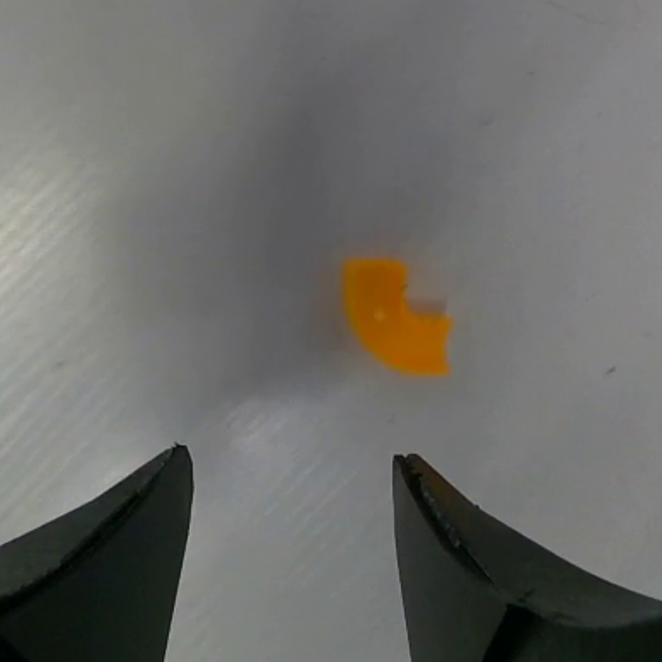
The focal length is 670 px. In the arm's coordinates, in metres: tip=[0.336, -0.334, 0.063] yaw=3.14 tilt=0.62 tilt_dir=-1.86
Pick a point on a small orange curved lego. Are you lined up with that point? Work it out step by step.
Small orange curved lego: pixel (408, 340)
Going straight down, the gripper lands at: (266, 398)
Error right in the picture ≈ 0.041 m
Error up in the picture ≈ 0.016 m
Picture right, in the arm's axes = (cos(yaw), sin(yaw)) = (cos(3.14), sin(3.14)) = (-1.000, 0.002)
Picture up, in the arm's axes = (-sin(yaw), cos(yaw)) = (-0.002, -1.000)
Move = error right · picture right + error up · picture up = 0.041 · (-1.000, 0.002) + 0.016 · (-0.002, -1.000) = (-0.041, -0.016) m
New position = tip + move = (0.336, -0.334) + (-0.041, -0.016) = (0.295, -0.350) m
Distance to move = √((-0.041)² + (-0.016)²) = 0.044 m
Lined up (within 0.02 m)? 0.044 ≥ 0.02, so no
